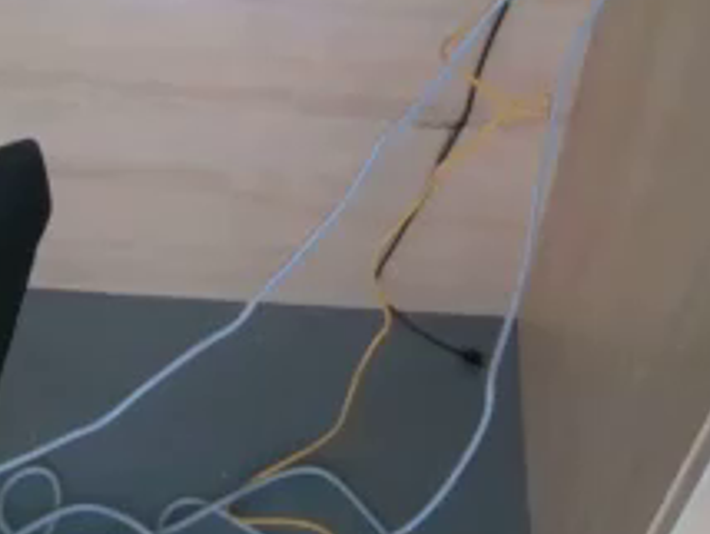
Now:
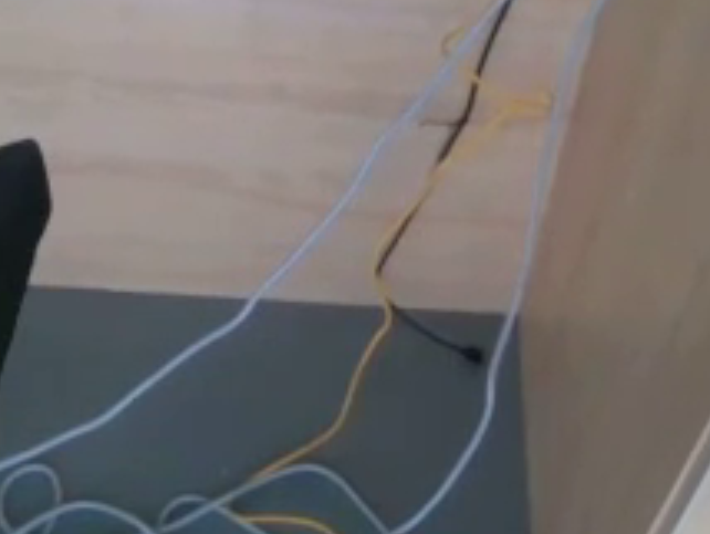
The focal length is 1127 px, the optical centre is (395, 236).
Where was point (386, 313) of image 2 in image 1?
[385, 316]
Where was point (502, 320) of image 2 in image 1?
[501, 322]
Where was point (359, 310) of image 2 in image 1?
[359, 312]
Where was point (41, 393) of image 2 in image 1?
[40, 395]
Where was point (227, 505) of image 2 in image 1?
[226, 508]
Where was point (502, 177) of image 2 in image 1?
[501, 180]
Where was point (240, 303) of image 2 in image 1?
[239, 306]
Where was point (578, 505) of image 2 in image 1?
[577, 507]
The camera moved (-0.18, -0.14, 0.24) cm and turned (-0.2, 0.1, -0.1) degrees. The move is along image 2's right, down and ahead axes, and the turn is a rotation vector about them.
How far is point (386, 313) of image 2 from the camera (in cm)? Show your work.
In image 1: (385, 316)
Lens distortion: small
With the camera's turn undone = (385, 316) rotated by (0.2, -0.1, 0.1) degrees = (383, 312)
Disparity in x = 383 - 386 = -3 px, too small to triangulate
Depth by eye ≈ 126.4 cm
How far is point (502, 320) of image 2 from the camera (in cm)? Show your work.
In image 1: (501, 322)
Lens distortion: small
With the camera's turn undone = (501, 322) rotated by (0.2, -0.1, 0.1) degrees = (499, 318)
Disparity in x = 499 - 502 = -3 px, too small to triangulate
Depth by eye ≈ 127.2 cm
